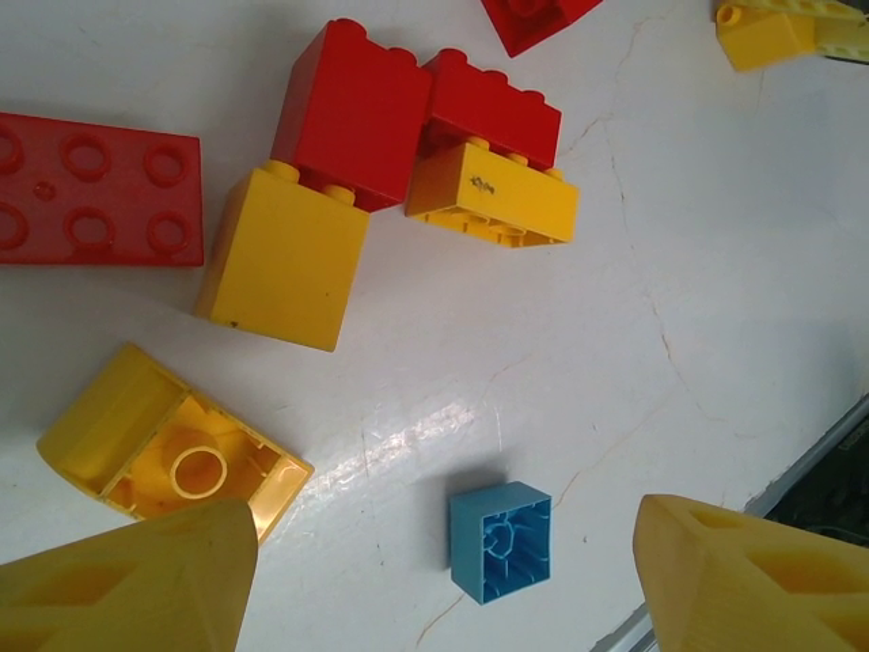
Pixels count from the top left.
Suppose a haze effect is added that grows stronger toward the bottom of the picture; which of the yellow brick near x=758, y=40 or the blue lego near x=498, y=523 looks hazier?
the blue lego
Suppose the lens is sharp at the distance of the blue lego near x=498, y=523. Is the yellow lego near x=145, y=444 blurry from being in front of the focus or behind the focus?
in front of the focus
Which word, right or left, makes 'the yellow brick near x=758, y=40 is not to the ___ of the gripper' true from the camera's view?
left
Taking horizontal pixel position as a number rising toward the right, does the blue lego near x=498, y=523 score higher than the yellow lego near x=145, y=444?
yes
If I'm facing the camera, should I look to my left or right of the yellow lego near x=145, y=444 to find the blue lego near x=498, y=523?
left
